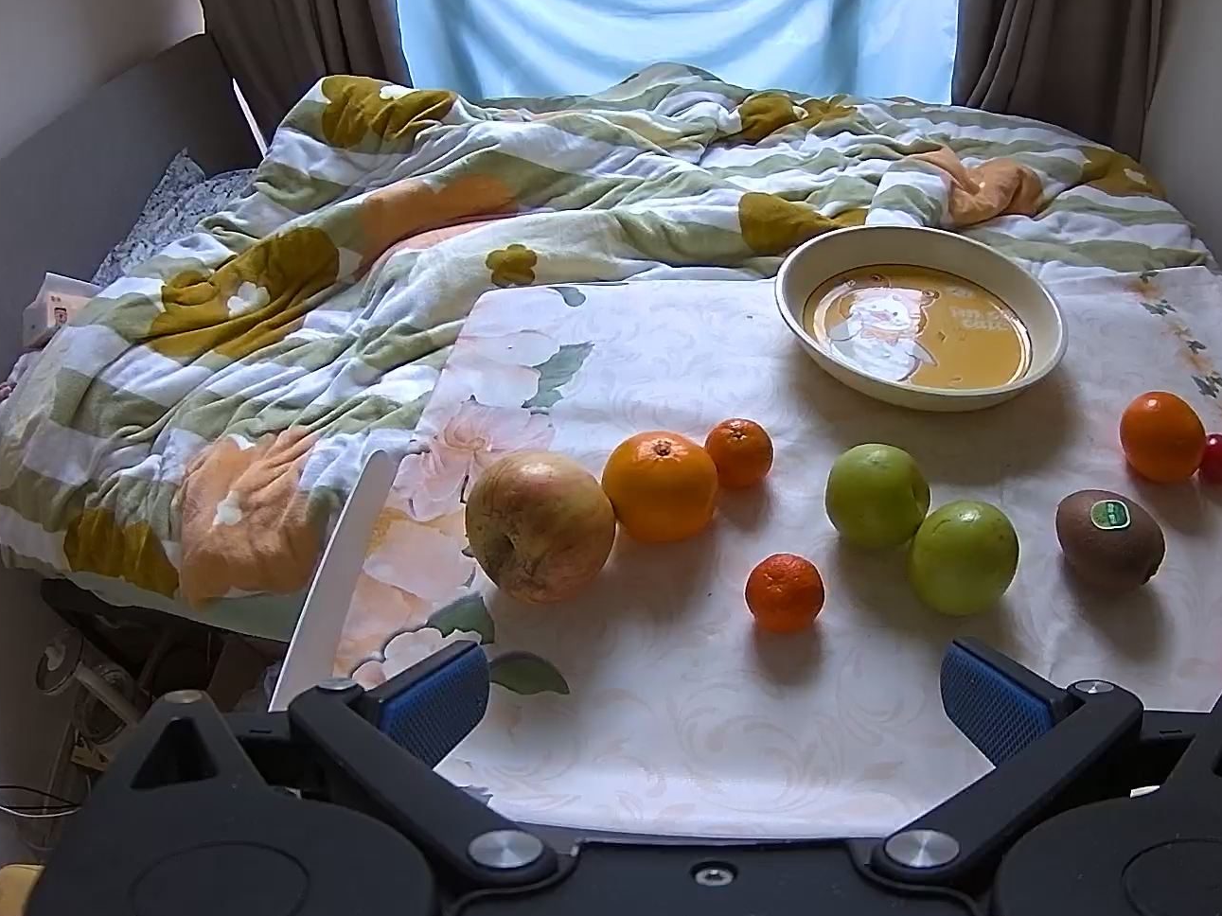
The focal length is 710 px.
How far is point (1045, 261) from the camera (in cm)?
87.0
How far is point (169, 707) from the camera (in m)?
0.075
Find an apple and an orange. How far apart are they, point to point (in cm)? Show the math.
Apple: at (878, 488), depth ≈ 32.3 cm
Orange: at (657, 476), depth ≈ 33.3 cm
Offset across the image ≈ 10.3 cm
Depth offset = 33.3 - 32.3 = 1.0 cm
Distance = √(offset across the image² + depth offset²) = √(10.3² + 1.0²) = 10.3 cm
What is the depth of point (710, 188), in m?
0.886
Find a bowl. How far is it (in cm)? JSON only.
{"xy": [846, 250], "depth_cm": 49.8}
